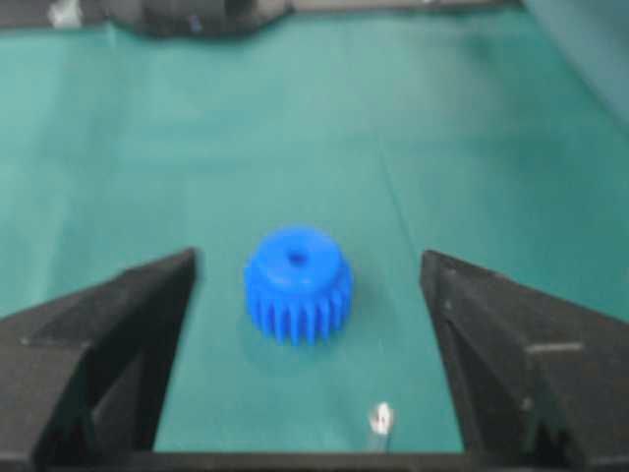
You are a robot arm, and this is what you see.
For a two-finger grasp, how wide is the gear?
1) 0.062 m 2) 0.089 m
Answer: 1) 0.062 m
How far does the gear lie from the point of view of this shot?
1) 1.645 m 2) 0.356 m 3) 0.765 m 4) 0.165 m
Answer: 2) 0.356 m
